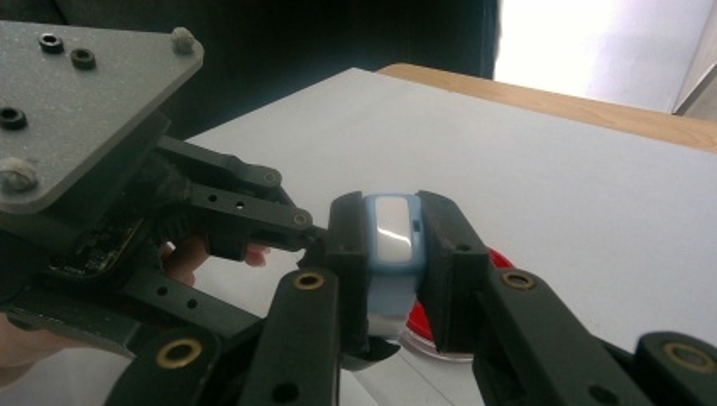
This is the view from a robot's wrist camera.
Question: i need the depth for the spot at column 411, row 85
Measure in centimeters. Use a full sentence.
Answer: In camera coordinates, the spot at column 411, row 85 has a depth of 50.3 centimeters.

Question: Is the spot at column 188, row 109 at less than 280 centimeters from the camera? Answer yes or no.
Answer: yes

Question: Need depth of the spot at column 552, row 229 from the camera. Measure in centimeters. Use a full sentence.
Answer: The range from the camera to the spot at column 552, row 229 is 25.8 centimeters.

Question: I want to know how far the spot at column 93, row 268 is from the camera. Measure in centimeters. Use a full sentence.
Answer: The distance between the lens and the spot at column 93, row 268 is 10.5 centimeters.

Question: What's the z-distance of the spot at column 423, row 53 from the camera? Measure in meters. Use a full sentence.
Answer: In this image, the depth of the spot at column 423, row 53 is roughly 1.470 meters.

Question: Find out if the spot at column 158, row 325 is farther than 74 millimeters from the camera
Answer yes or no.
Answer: yes

